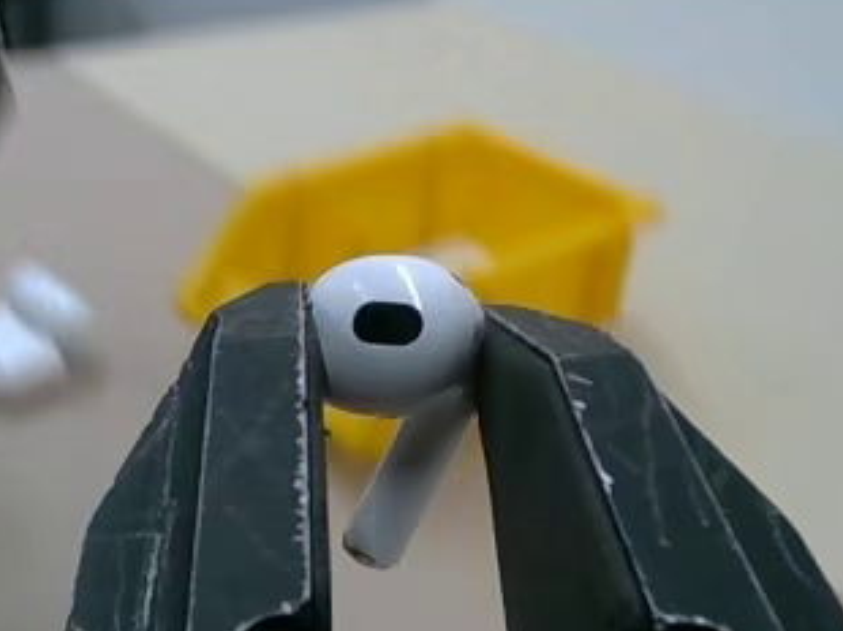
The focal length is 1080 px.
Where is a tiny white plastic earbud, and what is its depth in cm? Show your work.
Location: (395, 319)
Edges: (397, 257), (397, 414)
Size in the image = 414 − 257 = 157 px
True size ≈ 1.5 cm
Distance = focal length × true size / size in the image = 1080 × 1.5 / 157 = 10.3 cm
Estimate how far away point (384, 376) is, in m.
0.094
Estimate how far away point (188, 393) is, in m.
0.074
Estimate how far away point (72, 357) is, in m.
0.438
